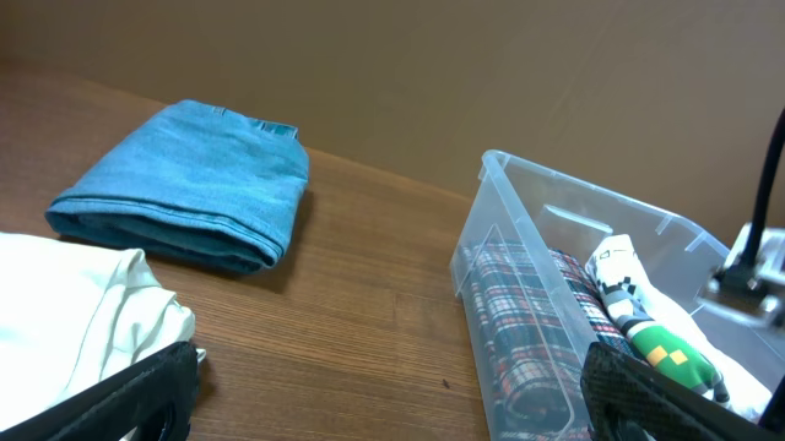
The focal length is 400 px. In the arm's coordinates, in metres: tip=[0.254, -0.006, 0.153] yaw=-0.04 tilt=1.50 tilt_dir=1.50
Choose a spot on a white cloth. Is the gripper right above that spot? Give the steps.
White cloth: pixel (91, 316)
Spot straight below the gripper: below the picture
Gap right in the picture ≈ -0.118 m
Gap up in the picture ≈ 0.077 m
Picture right, in the arm's axes = (cos(yaw), sin(yaw)) = (cos(-0.04), sin(-0.04)) = (0.999, -0.040)
Picture up, in the arm's axes = (-sin(yaw), cos(yaw)) = (0.040, 0.999)
Move = gap right × picture right + gap up × picture up = -0.118 × (0.999, -0.040) + 0.077 × (0.040, 0.999) = (-0.115, 0.082) m
Target = tip + move = (0.254, -0.006) + (-0.115, 0.082) = (0.139, 0.076) m
Distance to move = √((-0.115)² + 0.082²) = 0.141 m
Lined up (within 0.02 m)? 0.141 ≥ 0.02, so no
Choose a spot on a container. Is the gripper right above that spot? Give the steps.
Container: pixel (541, 210)
Spot straight below the gripper: below the picture
Gap right in the picture ≈ 0.208 m
Gap up in the picture ≈ 0.336 m
Picture right, in the arm's axes = (cos(yaw), sin(yaw)) = (cos(-0.04), sin(-0.04)) = (0.999, -0.040)
Picture up, in the arm's axes = (-sin(yaw), cos(yaw)) = (0.040, 0.999)
Move = gap right × picture right + gap up × picture up = 0.208 × (0.999, -0.040) + 0.336 × (0.040, 0.999) = (0.221, 0.327) m
Target = tip + move = (0.254, -0.006) + (0.221, 0.327) = (0.475, 0.321) m
Distance to move = √(0.221² + 0.327²) = 0.395 m
Lined up (within 0.02 m)? 0.395 ≥ 0.02, so no
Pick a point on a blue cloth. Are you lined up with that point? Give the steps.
Blue cloth: pixel (189, 195)
Spot straight below the gripper: below the picture
Gap right in the picture ≈ -0.135 m
Gap up in the picture ≈ 0.230 m
Picture right, in the arm's axes = (cos(yaw), sin(yaw)) = (cos(-0.04), sin(-0.04)) = (0.999, -0.040)
Picture up, in the arm's axes = (-sin(yaw), cos(yaw)) = (0.040, 0.999)
Move = gap right × picture right + gap up × picture up = -0.135 × (0.999, -0.040) + 0.230 × (0.040, 0.999) = (-0.126, 0.235) m
Target = tip + move = (0.254, -0.006) + (-0.126, 0.235) = (0.128, 0.229) m
Distance to move = √((-0.126)² + 0.235²) = 0.267 m
Lined up (within 0.02 m)? 0.267 ≥ 0.02, so no
